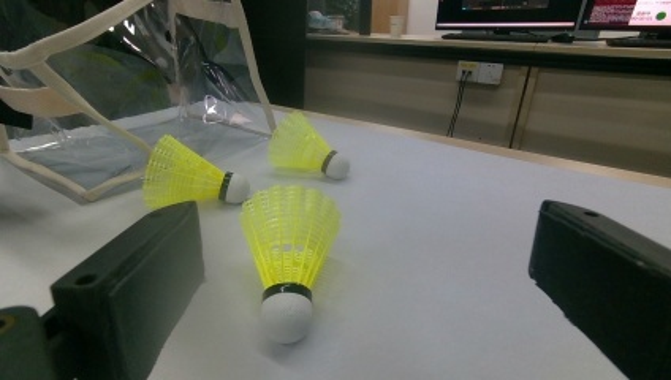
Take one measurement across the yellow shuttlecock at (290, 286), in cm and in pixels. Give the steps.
Actual size ≈ 8.6 cm
Opposite edges: (290, 187), (290, 342)
Size in the image = 342 − 187 = 155 px
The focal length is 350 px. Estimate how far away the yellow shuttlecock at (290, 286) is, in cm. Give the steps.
Distance from the camera = focal length × actual size / size in the image = 350 × 8.6 / 155 = 19.4 cm
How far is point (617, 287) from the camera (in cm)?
6.3
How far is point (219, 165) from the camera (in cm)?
38.9
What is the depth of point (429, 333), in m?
0.184
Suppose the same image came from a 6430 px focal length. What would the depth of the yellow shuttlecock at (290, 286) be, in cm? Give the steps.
Distance from the camera = focal length × actual size / size in the image = 6430 × 8.6 / 155 = 356.8 cm
